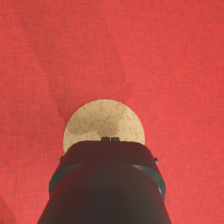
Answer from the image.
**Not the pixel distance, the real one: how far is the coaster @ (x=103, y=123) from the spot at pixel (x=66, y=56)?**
Just about 0.095 m.

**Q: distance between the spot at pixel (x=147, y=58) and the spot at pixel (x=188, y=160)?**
They're about 0.156 m apart.

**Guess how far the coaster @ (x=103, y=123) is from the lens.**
About 0.187 m from the camera.

